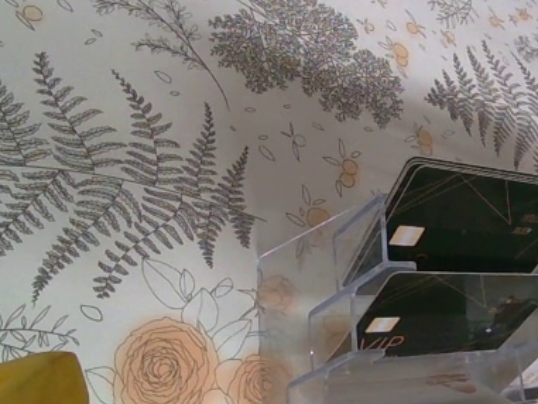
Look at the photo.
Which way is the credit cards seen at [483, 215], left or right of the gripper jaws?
Right
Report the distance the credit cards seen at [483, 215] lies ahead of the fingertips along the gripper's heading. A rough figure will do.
10 centimetres
